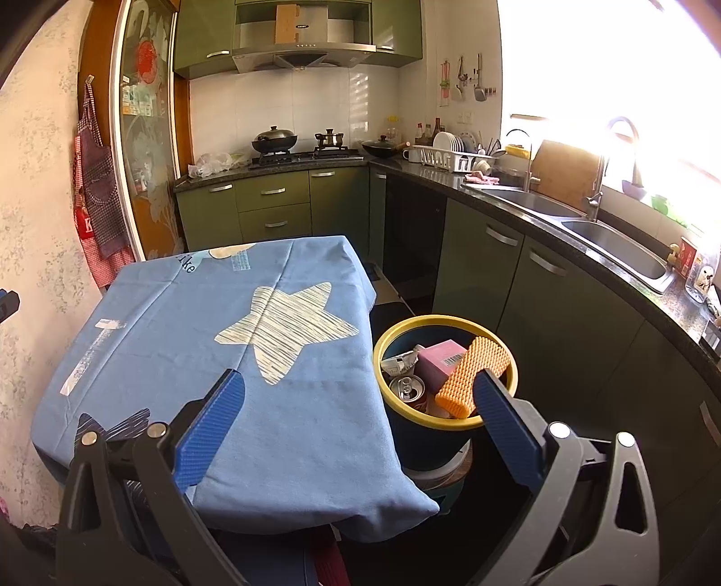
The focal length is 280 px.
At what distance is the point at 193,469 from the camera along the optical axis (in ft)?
0.20

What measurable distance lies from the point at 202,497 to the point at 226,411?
202mm

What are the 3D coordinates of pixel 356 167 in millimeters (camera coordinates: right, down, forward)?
(-7, -821, 1650)

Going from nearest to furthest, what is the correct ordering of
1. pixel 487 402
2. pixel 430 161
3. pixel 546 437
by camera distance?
pixel 546 437 → pixel 487 402 → pixel 430 161

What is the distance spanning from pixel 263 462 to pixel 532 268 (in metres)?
0.74

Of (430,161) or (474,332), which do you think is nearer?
(474,332)

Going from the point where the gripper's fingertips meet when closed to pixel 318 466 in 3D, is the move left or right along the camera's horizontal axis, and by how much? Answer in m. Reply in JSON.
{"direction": "left", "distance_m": 0.038}

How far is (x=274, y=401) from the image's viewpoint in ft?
0.96

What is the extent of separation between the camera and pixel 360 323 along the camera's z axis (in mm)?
412

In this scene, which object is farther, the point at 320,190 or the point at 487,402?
the point at 320,190

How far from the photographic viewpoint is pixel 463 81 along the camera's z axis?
1.27 meters

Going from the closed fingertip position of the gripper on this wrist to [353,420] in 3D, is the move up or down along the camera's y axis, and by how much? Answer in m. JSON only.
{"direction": "down", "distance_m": 0.096}

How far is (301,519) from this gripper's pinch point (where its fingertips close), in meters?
0.18

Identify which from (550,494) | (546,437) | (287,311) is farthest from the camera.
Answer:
(287,311)

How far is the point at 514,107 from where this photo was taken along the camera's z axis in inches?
41.62

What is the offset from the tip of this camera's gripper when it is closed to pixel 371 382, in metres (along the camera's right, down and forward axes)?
(0.015, 0.066, 0.189)

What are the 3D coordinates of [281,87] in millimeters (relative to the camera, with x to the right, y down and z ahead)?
(-582, -1588, 1618)

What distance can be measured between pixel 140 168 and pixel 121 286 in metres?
0.91

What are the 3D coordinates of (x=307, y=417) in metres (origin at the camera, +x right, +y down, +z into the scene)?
(-0.054, 0.132, 0.277)

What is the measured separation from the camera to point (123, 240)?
0.91 m

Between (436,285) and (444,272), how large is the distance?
0.318 feet

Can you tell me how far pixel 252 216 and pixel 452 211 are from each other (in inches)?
48.64

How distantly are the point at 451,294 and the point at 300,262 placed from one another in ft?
2.34

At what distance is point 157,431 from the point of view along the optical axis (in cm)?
6.1

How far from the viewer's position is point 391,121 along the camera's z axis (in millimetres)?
1949

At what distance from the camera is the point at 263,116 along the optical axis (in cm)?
171.0

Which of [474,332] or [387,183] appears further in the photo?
[387,183]
